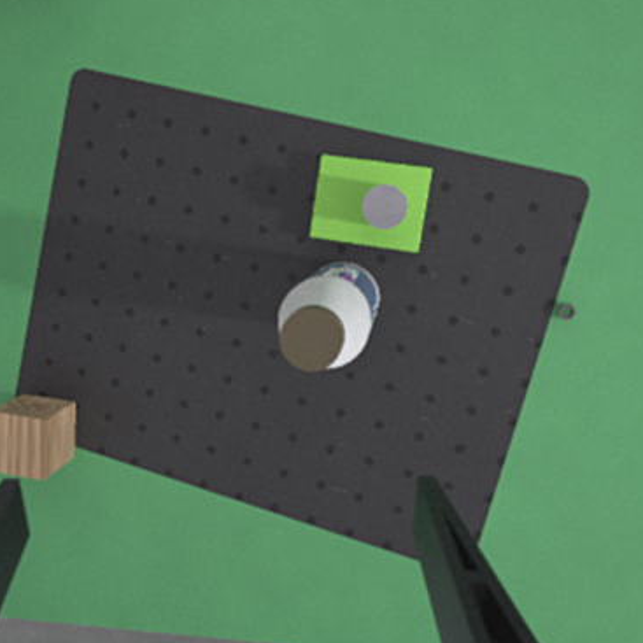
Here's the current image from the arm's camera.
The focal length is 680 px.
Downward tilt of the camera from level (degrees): 78
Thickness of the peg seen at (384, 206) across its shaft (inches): 1.1
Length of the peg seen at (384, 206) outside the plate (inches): 1.1
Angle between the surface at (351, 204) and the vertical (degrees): 90
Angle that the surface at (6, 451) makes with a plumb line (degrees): 90
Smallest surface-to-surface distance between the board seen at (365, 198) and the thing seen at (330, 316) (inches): 0.6
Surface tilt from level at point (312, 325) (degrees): 0
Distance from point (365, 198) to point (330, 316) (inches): 4.8
